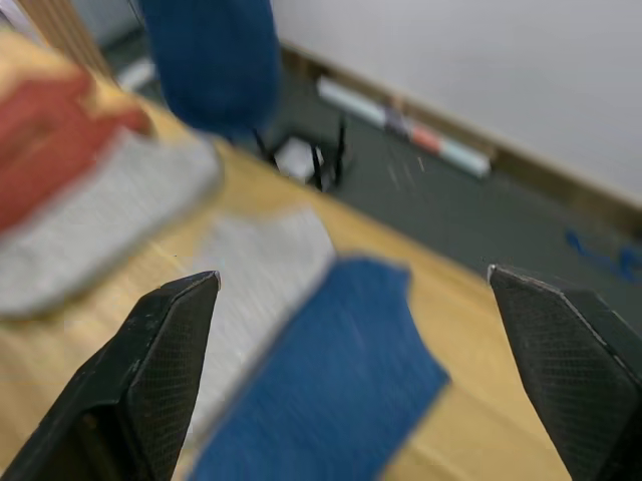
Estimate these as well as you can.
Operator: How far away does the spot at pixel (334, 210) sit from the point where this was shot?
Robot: Roughly 32.3 centimetres from the viewpoint.
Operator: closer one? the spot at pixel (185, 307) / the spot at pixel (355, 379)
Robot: Going with the spot at pixel (185, 307).
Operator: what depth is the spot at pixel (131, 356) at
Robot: Roughly 6.3 centimetres from the viewpoint.
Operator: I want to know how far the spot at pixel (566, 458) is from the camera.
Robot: Estimated at 7.3 centimetres.
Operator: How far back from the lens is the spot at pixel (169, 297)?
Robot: Roughly 7.8 centimetres.
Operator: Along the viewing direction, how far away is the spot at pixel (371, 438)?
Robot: 22.4 centimetres from the camera.
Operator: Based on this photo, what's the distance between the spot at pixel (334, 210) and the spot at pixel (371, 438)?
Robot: Estimated: 17.0 centimetres.
